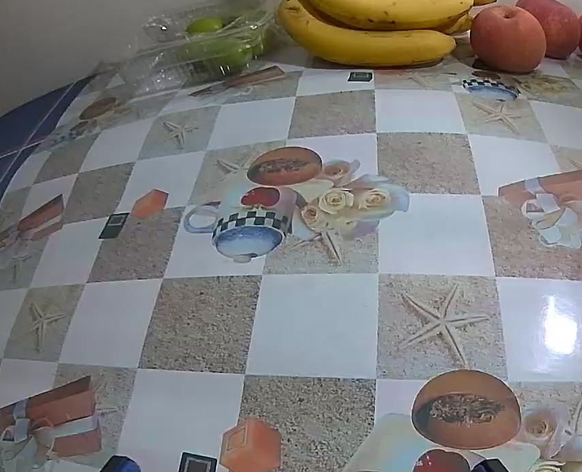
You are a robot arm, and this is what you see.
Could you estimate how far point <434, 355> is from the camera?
19.1 cm.
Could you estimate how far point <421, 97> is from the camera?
32.4 cm.
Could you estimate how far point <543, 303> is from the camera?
19.6 cm.
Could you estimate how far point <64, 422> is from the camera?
20.6 cm.
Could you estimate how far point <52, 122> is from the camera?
48.3 cm.
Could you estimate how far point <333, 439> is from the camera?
17.3 cm.
